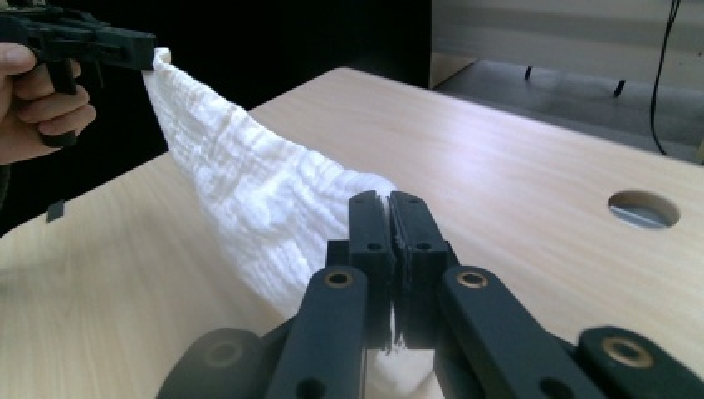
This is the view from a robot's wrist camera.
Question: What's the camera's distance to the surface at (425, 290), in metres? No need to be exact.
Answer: 0.08

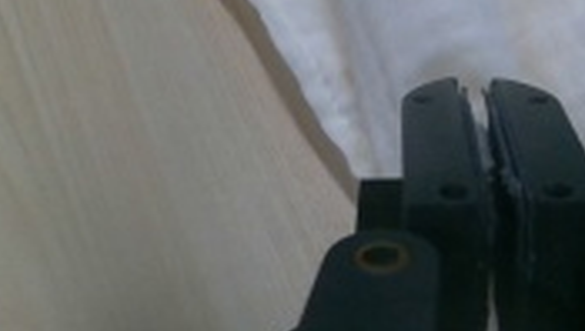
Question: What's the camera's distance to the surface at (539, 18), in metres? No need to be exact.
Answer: 0.12

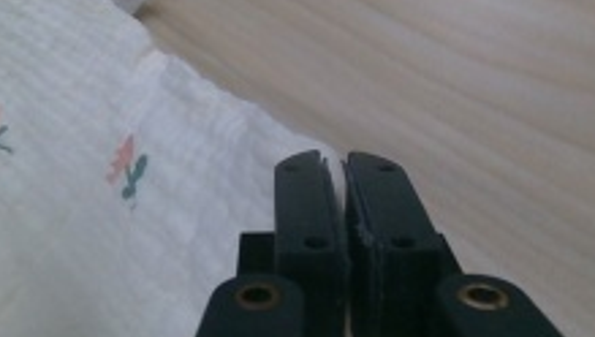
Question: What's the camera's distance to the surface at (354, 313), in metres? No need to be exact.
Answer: 0.08

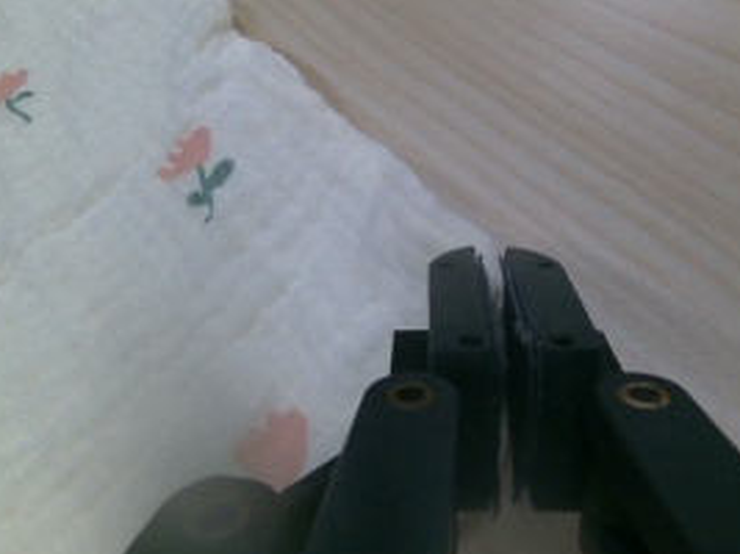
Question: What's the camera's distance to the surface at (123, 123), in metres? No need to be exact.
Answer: 0.17

